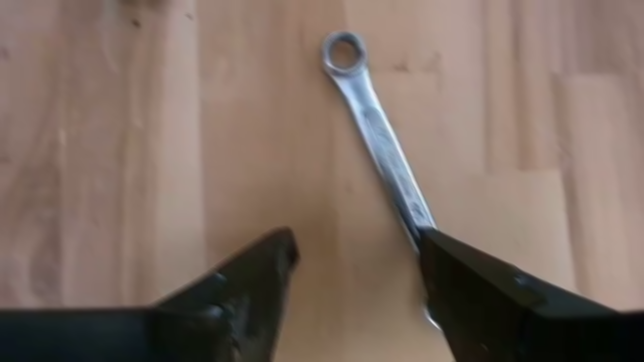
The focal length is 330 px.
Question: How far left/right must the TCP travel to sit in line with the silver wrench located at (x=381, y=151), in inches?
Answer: 0.3 to the right

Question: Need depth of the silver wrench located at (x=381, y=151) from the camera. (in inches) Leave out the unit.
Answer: 4.1

